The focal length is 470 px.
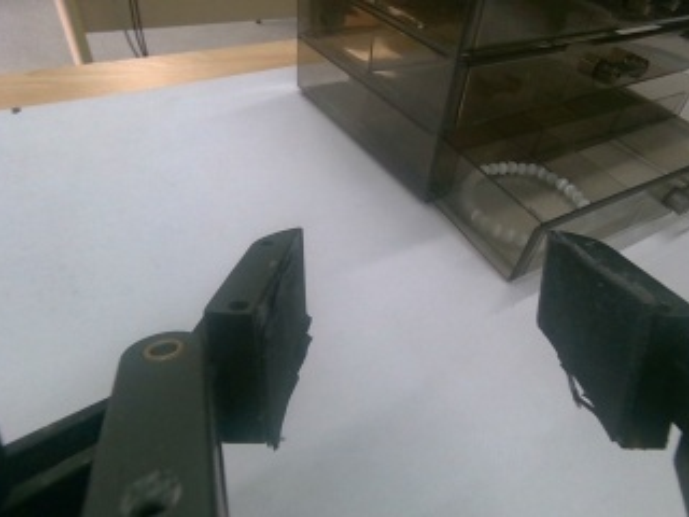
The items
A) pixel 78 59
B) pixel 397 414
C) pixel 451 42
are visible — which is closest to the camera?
pixel 397 414

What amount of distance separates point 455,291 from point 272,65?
0.858 feet

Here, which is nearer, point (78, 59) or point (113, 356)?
point (113, 356)

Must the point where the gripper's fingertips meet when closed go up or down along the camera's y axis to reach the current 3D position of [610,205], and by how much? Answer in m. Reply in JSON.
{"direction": "up", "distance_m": 0.024}

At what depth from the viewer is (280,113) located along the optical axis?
0.923ft

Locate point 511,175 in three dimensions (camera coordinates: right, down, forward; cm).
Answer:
(8.9, -4.4, 24.3)

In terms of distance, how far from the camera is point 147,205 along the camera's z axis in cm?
21.1

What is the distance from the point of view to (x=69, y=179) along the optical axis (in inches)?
8.73

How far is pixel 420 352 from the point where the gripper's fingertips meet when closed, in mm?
60

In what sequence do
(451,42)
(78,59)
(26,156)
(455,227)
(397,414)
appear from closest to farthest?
(397,414)
(451,42)
(455,227)
(26,156)
(78,59)

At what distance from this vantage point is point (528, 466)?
0.13m

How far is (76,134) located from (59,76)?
113mm

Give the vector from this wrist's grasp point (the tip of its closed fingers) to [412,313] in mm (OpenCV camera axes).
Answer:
(8, 19, 64)

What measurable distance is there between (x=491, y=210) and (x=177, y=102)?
198 mm

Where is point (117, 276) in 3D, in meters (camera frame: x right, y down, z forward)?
(-0.084, 0.007, 0.179)

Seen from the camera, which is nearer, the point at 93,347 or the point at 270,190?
the point at 93,347

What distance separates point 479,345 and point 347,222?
8.1 centimetres

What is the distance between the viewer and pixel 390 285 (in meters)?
0.18

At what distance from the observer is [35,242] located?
0.626ft

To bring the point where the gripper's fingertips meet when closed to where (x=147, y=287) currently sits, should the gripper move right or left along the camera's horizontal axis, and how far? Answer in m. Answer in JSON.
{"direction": "left", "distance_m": 0.090}

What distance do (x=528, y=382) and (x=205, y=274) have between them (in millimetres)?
124

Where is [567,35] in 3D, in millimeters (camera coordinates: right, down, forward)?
(99, -99, 199)

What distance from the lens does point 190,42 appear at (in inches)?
68.04

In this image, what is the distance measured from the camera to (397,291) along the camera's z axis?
18.2cm

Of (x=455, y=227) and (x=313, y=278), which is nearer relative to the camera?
(x=313, y=278)

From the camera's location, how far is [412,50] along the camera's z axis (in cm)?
19.6

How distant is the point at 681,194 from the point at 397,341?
0.534 feet
